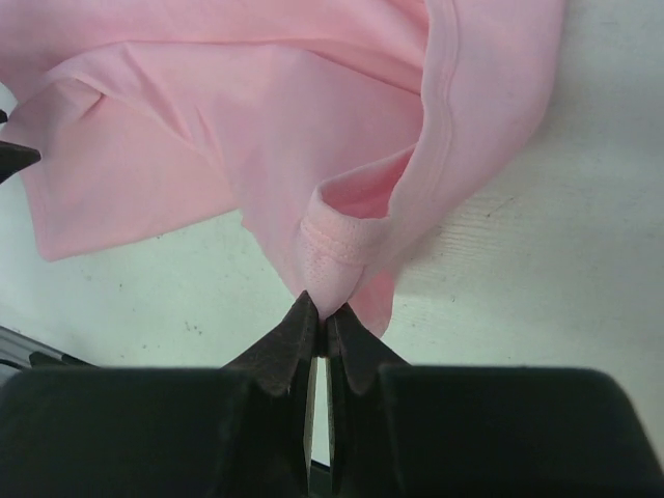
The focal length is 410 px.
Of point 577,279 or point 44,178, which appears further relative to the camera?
point 44,178

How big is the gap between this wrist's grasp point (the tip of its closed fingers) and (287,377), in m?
0.08

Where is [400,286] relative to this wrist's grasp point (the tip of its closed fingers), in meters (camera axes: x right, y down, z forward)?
(0.055, 0.012, 0.164)

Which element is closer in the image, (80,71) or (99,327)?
(80,71)

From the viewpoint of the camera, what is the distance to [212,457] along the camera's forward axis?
1.17 inches

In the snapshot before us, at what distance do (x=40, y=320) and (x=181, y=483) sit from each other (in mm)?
658

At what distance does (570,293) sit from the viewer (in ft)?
0.87

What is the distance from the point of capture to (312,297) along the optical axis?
13.1cm

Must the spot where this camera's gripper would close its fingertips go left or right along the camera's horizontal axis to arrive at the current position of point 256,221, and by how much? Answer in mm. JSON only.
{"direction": "left", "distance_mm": 61}

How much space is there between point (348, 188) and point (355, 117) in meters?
0.13

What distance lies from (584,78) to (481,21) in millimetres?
68

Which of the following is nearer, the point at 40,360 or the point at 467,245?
the point at 467,245

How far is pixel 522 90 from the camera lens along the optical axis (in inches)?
8.40

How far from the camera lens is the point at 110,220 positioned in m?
0.41

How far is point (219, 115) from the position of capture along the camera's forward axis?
0.32 meters

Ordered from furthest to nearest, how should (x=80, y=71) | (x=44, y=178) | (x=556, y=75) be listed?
(x=44, y=178) > (x=80, y=71) > (x=556, y=75)

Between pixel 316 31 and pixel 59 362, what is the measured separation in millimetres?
554

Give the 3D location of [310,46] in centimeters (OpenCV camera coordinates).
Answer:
(-1.6, -13.8, 27.9)

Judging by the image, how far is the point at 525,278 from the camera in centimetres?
27.4

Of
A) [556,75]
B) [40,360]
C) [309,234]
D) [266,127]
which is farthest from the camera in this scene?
[40,360]

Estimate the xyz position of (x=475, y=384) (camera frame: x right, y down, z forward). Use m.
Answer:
(0.011, 0.011, 0.032)

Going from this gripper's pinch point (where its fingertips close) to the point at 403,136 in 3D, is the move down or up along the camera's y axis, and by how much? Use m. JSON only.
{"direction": "up", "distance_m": 0.093}

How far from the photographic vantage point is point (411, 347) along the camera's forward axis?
328 mm

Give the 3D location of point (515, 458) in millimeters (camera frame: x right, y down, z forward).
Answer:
(13, 15, 29)

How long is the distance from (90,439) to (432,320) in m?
0.30

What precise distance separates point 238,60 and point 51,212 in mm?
283

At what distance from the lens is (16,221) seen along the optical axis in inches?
19.30
